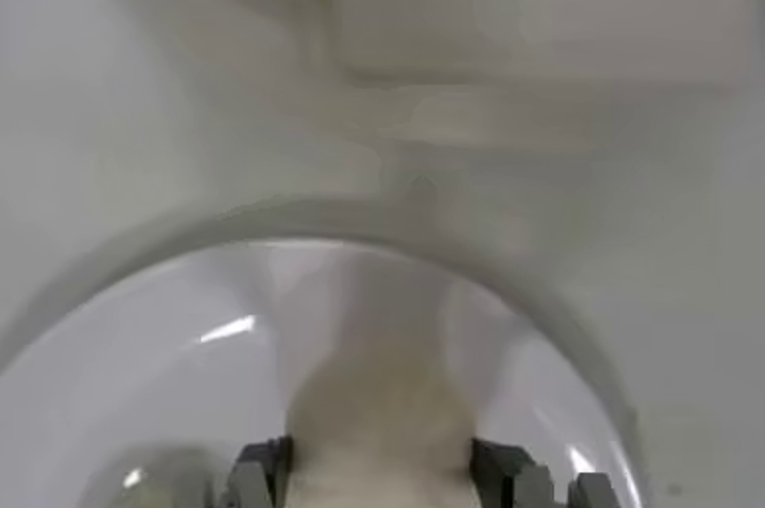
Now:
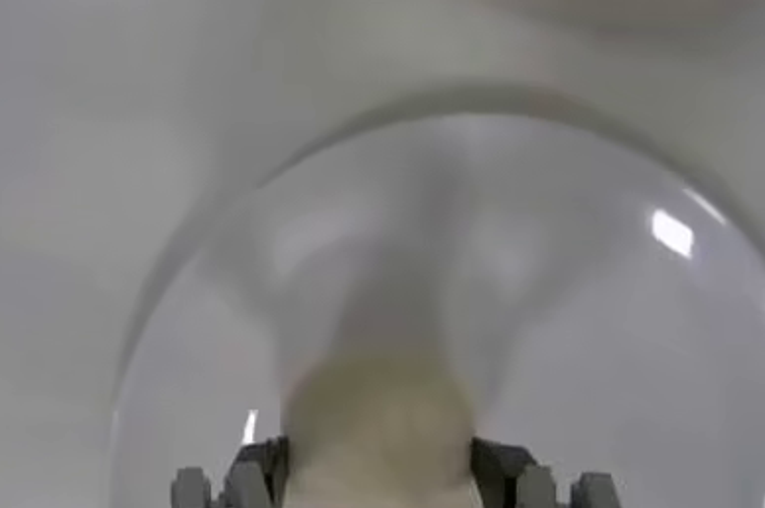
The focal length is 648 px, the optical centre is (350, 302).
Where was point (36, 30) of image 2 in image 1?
out of view
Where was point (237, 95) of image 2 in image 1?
[51, 212]
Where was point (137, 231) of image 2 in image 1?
out of view
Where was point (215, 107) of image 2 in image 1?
[30, 225]
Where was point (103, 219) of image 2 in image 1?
out of view
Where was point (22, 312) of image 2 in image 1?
out of view
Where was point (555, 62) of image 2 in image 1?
[359, 162]
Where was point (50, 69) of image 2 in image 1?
out of view
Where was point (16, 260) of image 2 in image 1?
out of view
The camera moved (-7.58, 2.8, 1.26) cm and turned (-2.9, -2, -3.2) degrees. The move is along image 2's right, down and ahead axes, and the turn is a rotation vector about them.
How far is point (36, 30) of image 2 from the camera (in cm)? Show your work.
In image 1: out of view, so can't triangulate
Depth by eye ≈ 28.3 cm
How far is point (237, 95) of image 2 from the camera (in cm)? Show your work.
In image 1: (51, 212)
Lens distortion: small
Corrected for the turn = (51, 212) rotated by (2.9, 2, 3.2) degrees = (82, 164)
Shift in x = 82 - 237 = -155 px
Pixels from centre = 82 - 350 = -268 px
Depth = (focal length × move right - pixels from centre × move ahead) / shift = (648 × (-7.58) - (-268) × 1.26) / (-155) = (-4911.84 - (-337.68)) / (-155) = -4574.16 / (-155) = 29.5 cm
